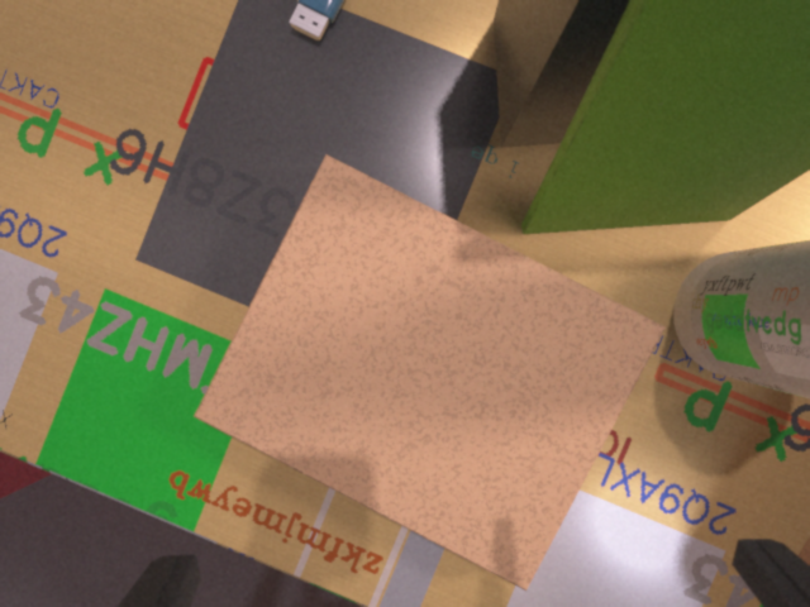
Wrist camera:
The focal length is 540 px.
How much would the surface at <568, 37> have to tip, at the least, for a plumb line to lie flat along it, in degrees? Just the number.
0
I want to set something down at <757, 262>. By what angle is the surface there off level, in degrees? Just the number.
90
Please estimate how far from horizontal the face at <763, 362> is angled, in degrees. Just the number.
90
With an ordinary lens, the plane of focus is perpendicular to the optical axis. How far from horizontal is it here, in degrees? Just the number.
2
